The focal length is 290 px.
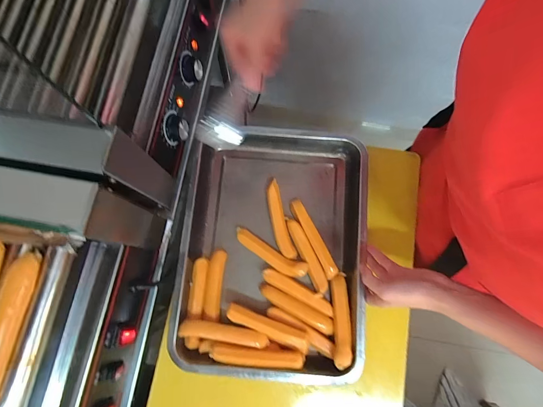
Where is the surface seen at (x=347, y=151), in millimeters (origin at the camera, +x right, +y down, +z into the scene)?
(137, -94, 520)

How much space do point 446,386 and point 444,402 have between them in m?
0.062

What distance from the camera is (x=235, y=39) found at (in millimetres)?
325

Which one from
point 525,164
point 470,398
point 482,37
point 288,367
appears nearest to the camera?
point 525,164

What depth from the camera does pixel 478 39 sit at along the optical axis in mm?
242

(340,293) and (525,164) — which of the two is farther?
(340,293)

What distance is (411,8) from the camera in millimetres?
784

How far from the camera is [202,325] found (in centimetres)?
45.9

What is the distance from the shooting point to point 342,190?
20.92 inches

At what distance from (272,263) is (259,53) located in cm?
31.7

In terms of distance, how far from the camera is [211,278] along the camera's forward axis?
48.9 cm

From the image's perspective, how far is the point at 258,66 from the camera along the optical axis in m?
0.350

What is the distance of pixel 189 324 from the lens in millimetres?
455

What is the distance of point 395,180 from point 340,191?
10.1 centimetres

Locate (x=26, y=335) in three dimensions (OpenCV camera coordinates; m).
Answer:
(-0.240, 0.129, 0.283)

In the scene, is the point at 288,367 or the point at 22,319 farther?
the point at 288,367

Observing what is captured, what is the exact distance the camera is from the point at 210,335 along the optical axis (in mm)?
453

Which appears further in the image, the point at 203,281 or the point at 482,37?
the point at 203,281

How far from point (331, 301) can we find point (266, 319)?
114 mm

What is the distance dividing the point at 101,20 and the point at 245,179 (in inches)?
12.12

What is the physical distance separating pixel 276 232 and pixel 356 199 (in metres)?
0.160

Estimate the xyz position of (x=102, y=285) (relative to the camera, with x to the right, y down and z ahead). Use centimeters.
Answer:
(-22.1, 10.7, 37.8)

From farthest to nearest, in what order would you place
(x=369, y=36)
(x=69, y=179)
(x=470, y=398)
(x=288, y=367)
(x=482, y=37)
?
(x=470, y=398) → (x=369, y=36) → (x=288, y=367) → (x=69, y=179) → (x=482, y=37)
